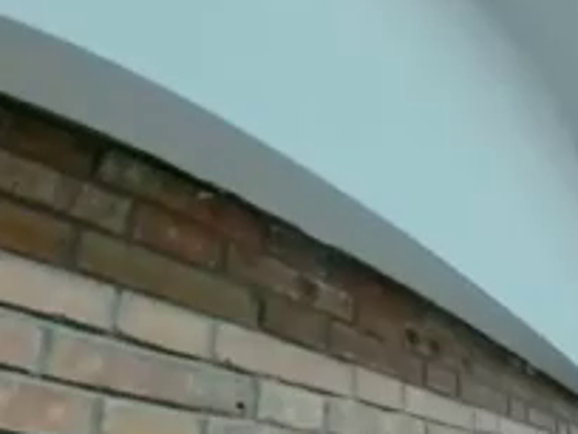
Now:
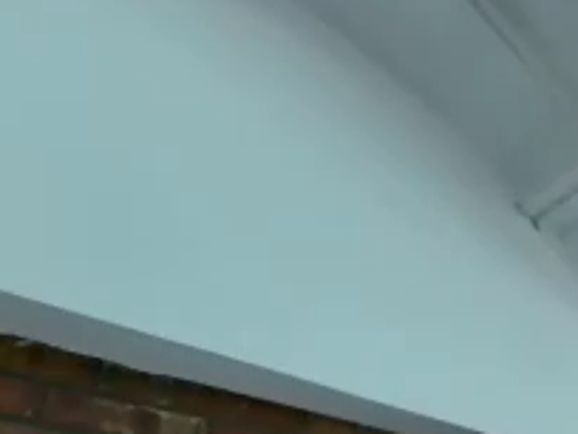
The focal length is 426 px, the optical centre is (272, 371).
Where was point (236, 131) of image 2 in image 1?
[384, 32]
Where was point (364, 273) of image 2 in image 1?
[482, 187]
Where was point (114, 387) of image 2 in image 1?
[282, 252]
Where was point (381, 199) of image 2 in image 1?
[487, 123]
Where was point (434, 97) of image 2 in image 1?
[516, 32]
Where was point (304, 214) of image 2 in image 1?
[440, 122]
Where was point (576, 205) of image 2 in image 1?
out of view
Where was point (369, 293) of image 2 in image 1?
[487, 206]
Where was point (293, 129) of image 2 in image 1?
[421, 39]
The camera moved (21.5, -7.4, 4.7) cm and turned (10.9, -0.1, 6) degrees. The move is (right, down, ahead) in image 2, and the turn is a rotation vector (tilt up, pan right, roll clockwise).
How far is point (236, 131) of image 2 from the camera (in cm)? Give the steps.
In image 1: (384, 32)
Lens distortion: too large to triangulate
Depth by eye ≈ 72.7 cm
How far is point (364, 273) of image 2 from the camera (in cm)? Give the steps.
In image 1: (482, 187)
Lens distortion: too large to triangulate
Depth by eye ≈ 77.2 cm
